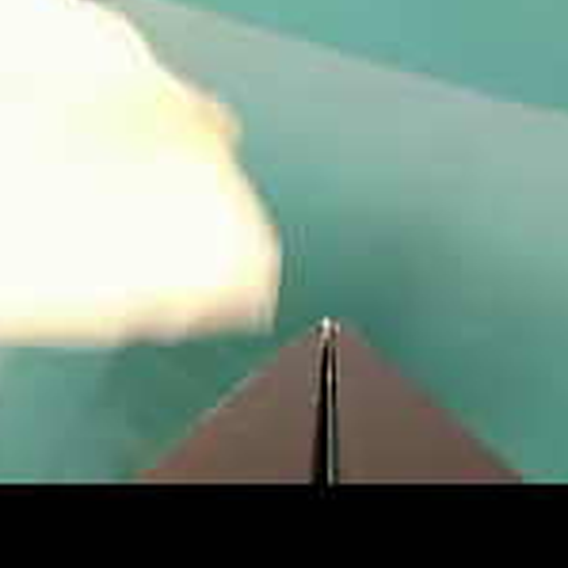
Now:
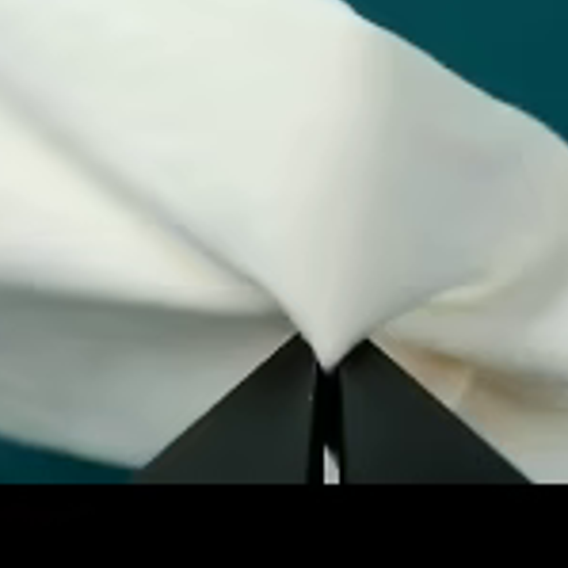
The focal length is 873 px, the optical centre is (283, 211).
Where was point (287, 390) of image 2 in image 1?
on the gripper
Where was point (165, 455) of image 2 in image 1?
on the gripper
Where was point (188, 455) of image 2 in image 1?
on the gripper
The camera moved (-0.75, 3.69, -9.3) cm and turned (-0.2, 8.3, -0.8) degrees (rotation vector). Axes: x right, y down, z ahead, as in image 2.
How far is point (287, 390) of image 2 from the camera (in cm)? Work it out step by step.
Match in image 1: it moves with the camera, so can't triangulate
Estimated depth ≈ 13.2 cm
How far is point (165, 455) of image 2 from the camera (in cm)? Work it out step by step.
Match in image 1: it moves with the camera, so can't triangulate
Estimated depth ≈ 11.1 cm
